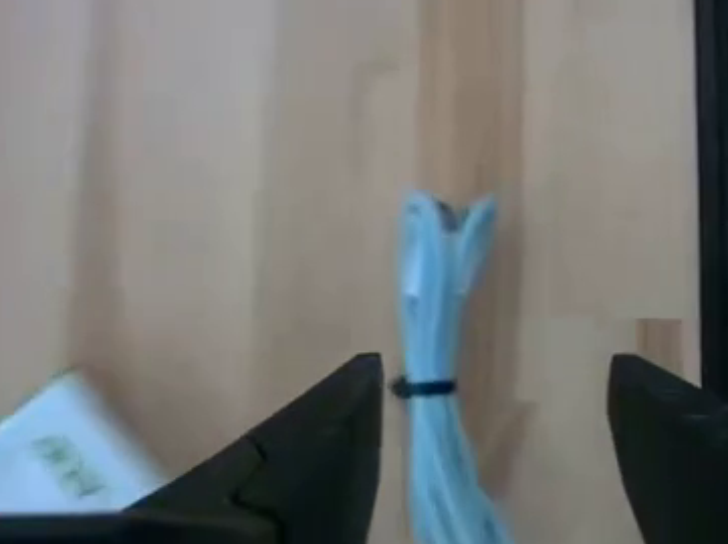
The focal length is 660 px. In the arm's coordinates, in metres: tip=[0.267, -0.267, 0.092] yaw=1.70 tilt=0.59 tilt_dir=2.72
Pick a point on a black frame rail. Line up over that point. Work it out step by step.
Black frame rail: pixel (726, 202)
Going straight down, the gripper lands at: (381, 375)
Error right in the image ≈ 0.114 m
Error up in the image ≈ 0.056 m
Image right, in the arm's axes = (cos(yaw), sin(yaw)) = (cos(1.70), sin(1.70)) = (-0.129, 0.992)
Image up, in the arm's axes = (-sin(yaw), cos(yaw)) = (-0.992, -0.129)
Move = error right × image right + error up × image up = 0.114 × (-0.129, 0.992) + 0.056 × (-0.992, -0.129) = (-0.070, 0.106) m
New position = tip + move = (0.267, -0.267) + (-0.070, 0.106) = (0.197, -0.161) m
Distance to move = √((-0.070)² + 0.106²) = 0.127 m
Lined up before moving (within 0.02 m)? 0.127 ≥ 0.02, so no
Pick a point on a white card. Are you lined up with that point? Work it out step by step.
White card: pixel (19, 474)
Going straight down, the gripper lands at: (381, 375)
Error right in the image ≈ -0.088 m
Error up in the image ≈ -0.022 m
Image right, in the arm's axes = (cos(yaw), sin(yaw)) = (cos(1.70), sin(1.70)) = (-0.129, 0.992)
Image up, in the arm's axes = (-sin(yaw), cos(yaw)) = (-0.992, -0.129)
Move = error right × image right + error up × image up = -0.088 × (-0.129, 0.992) + (-0.022) × (-0.992, -0.129) = (0.033, -0.084) m
New position = tip + move = (0.267, -0.267) + (0.033, -0.084) = (0.300, -0.351) m
Distance to move = √(0.033² + (-0.084)²) = 0.090 m
Lined up (within 0.02 m)? 0.090 ≥ 0.02, so no
